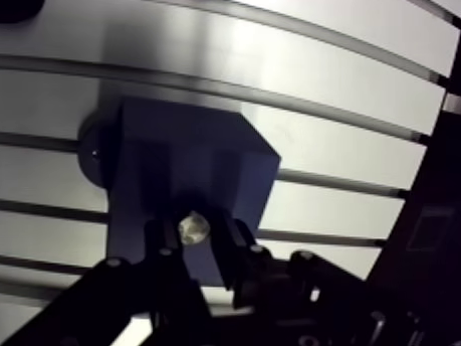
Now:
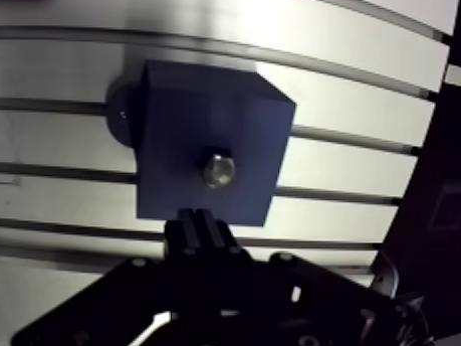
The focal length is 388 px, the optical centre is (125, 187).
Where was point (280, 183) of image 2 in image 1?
[262, 227]
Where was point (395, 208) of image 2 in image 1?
[379, 250]
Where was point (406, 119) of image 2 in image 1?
[396, 162]
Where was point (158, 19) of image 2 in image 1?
[138, 54]
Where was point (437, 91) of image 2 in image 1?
[429, 131]
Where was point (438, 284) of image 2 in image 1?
[417, 308]
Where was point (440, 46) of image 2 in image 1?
[436, 88]
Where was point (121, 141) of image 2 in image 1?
[92, 181]
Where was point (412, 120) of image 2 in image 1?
[402, 162]
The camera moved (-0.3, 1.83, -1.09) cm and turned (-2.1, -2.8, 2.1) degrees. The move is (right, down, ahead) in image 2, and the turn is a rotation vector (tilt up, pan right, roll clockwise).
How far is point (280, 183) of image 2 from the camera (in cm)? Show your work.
In image 1: (262, 227)
Lens distortion: too large to triangulate
Depth ≈ 27.7 cm
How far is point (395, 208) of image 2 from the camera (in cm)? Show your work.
In image 1: (379, 250)
Lens distortion: too large to triangulate
Depth ≈ 28.6 cm
